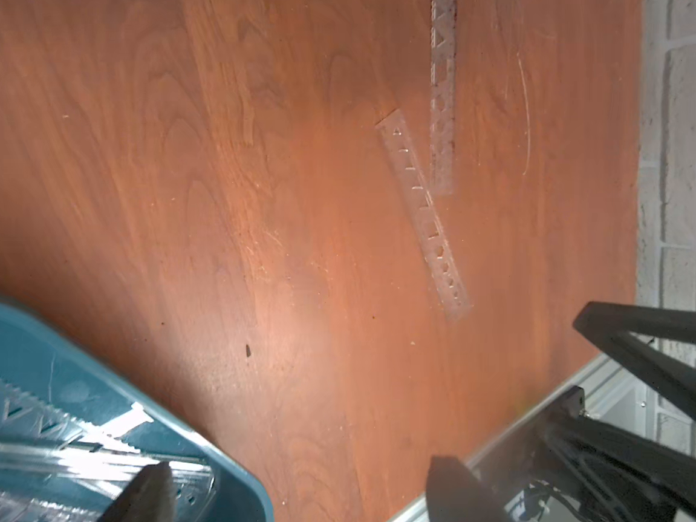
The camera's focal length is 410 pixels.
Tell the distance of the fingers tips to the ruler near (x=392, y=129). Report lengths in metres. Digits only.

0.294

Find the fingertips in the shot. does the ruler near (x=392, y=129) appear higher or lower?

higher

